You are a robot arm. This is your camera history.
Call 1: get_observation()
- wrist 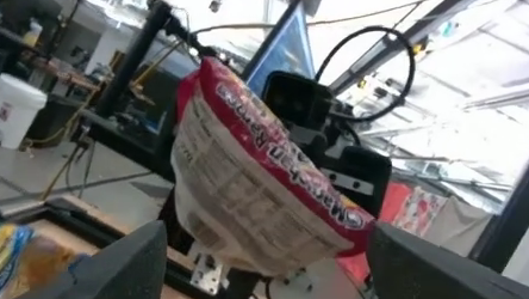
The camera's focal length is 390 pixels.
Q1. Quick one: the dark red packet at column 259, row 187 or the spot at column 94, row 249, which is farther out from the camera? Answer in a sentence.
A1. The spot at column 94, row 249 sits farther back.

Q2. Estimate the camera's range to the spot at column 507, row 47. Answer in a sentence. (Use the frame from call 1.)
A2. I'd say 3.67 m.

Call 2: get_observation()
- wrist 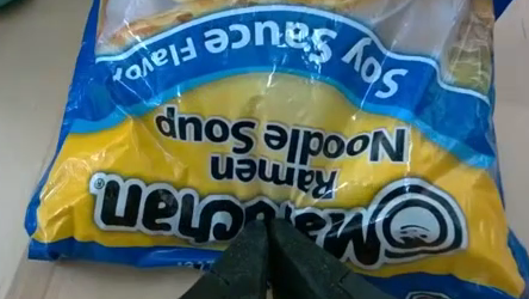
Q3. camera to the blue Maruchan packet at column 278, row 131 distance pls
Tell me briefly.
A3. Somewhere near 0.10 m.

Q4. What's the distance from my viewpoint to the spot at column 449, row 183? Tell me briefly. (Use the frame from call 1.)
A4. Estimated at 4.92 m.

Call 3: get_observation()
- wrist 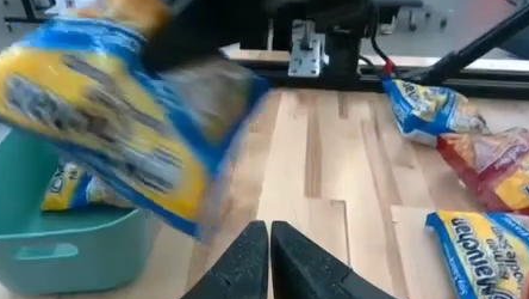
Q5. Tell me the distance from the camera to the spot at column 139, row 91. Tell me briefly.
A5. Estimated at 0.18 m.

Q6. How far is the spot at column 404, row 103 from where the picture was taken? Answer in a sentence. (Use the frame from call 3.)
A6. Its depth is about 0.52 m.

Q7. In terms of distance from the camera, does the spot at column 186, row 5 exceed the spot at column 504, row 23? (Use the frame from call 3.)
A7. No

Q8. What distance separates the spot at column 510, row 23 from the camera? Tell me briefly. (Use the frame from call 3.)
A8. Somewhere near 0.56 m.

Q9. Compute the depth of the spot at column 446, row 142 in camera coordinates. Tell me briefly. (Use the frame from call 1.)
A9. Roughly 4.93 m from the viewpoint.

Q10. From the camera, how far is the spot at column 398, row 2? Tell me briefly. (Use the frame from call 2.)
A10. Around 0.10 m.

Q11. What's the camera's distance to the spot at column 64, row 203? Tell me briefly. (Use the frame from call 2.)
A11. Around 0.09 m.

